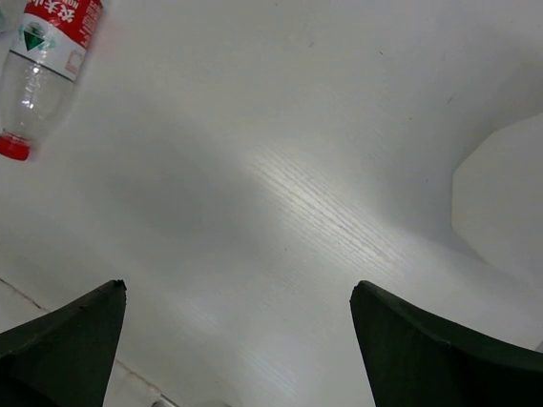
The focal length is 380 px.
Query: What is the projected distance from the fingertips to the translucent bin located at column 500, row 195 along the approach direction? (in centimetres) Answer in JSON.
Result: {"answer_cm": 22.1}
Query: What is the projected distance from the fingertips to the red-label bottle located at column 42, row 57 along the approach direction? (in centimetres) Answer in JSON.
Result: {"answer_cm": 28.7}
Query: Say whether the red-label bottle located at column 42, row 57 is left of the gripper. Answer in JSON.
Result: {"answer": true}
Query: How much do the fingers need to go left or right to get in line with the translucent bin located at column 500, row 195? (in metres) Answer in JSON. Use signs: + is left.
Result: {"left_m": -0.292}
